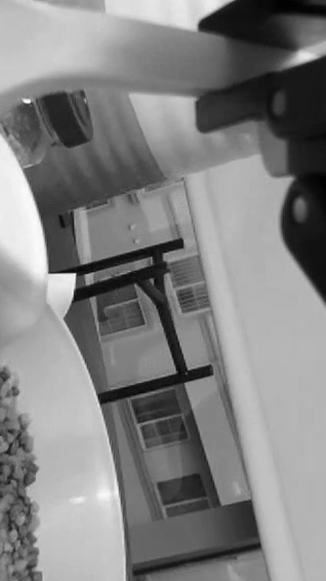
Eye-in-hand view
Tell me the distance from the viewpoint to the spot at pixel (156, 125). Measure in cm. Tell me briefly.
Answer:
41.3 centimeters or so.
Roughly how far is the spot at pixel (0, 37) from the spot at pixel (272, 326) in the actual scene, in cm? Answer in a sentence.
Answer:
That's roughly 86.9 centimeters.
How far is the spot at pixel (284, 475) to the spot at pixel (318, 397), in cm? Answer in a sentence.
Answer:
That's roughly 10.0 centimeters.
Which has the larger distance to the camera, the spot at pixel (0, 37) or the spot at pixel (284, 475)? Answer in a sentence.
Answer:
It would be the spot at pixel (284, 475).
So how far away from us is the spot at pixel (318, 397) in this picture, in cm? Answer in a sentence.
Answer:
The camera is 93.4 centimeters from the spot at pixel (318, 397).
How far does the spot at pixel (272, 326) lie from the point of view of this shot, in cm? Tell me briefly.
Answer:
Approximately 98.0 centimeters.
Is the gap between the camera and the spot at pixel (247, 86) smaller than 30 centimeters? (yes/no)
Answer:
yes
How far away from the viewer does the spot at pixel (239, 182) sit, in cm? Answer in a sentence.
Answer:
Its depth is about 106.5 centimeters.
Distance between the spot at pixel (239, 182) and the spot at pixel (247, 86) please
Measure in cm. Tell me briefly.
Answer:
Approximately 93.9 centimeters.
